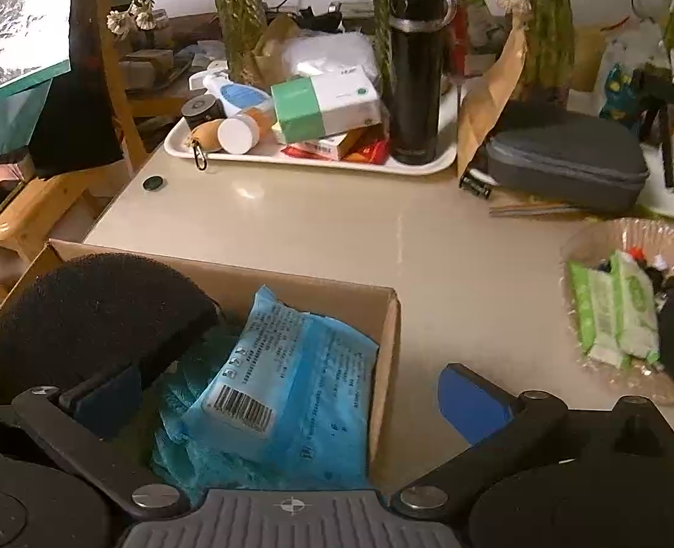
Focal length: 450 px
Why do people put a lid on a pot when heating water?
A lid keeps the heat in, so the water boils sooner.
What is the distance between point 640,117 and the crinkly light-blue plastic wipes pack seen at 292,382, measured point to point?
Approximately 26.0 inches
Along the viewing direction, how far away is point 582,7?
Approximately 33.5 inches
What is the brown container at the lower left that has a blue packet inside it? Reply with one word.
Box
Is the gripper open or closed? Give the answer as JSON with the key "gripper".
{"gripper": "open"}
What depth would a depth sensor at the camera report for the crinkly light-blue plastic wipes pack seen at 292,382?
Approximately 7.9 inches
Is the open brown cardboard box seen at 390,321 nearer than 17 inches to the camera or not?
Yes
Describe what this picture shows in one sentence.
A gripper is over a table with a cardboard box holding a blue packet and a dark sponge-like object, while a cluttered white tray, a dark grey case and a bowl of small packets sit further back and to the right.
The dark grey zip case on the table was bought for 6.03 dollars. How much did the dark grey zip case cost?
6.03 dollars
